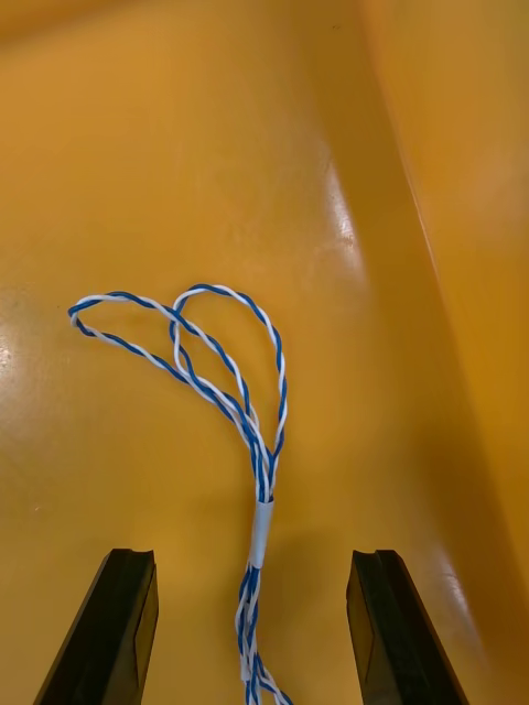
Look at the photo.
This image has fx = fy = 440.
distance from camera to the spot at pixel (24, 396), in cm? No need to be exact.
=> approximately 12 centimeters
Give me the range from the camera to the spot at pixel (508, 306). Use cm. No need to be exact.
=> approximately 10 centimeters
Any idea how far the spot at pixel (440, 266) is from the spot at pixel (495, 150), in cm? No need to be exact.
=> approximately 3 centimeters
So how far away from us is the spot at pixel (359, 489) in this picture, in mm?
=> approximately 123 millimeters
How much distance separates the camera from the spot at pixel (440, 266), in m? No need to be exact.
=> approximately 0.12 meters
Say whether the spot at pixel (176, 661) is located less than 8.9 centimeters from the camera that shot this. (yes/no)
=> no
